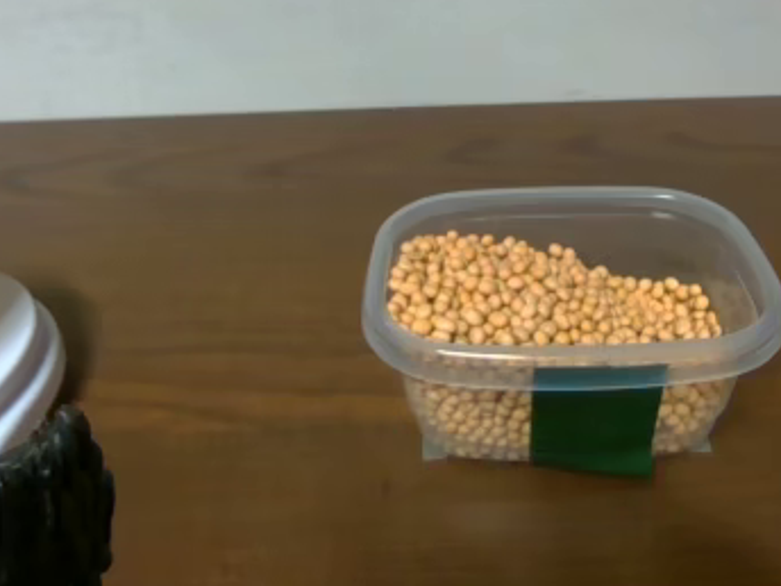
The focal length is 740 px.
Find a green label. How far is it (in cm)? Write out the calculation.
Position in the image: (593, 405)
Edges: (532, 421), (654, 421)
Size in the image = 654 - 532 = 122 px
Real size ≈ 4.4 cm
Distance from the camera = focal length · real size / size in the image = 740 · 4.4 / 122 = 26.7 cm
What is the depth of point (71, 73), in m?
0.59
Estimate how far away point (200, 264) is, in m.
0.43
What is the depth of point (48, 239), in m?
0.47
